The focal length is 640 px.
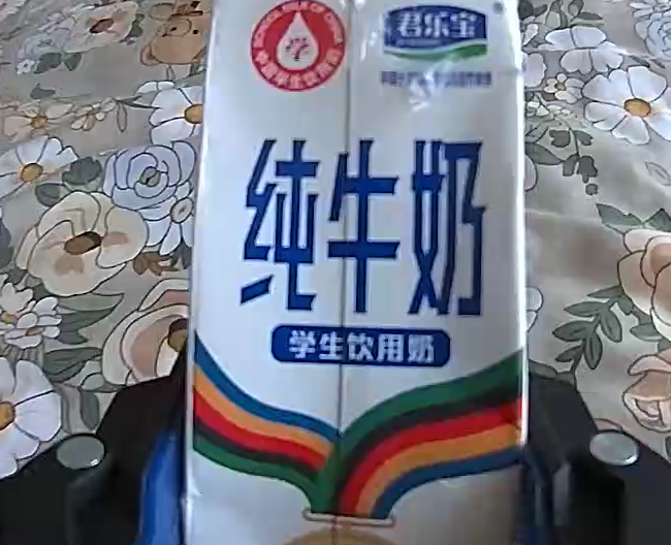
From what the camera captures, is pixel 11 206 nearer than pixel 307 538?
No

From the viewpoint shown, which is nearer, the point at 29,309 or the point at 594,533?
the point at 594,533

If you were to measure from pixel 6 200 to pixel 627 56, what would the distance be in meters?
0.491

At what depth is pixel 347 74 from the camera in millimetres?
86

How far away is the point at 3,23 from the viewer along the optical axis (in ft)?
2.123

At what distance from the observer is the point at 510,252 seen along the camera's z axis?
0.083m

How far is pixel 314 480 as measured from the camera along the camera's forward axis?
0.084 m

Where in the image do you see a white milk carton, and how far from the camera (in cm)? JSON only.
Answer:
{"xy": [356, 308], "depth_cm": 8.5}

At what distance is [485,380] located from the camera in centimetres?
8.2

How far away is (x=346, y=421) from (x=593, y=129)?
0.377 meters

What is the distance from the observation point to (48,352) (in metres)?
0.340

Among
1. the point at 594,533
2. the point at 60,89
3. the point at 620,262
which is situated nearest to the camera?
the point at 594,533

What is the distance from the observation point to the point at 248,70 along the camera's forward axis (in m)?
0.089

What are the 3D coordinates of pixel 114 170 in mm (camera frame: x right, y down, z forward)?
(-158, -69, 429)

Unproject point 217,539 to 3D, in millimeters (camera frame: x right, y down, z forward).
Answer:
(-17, 39, 86)

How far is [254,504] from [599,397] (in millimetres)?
241

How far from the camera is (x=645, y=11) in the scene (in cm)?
48.0
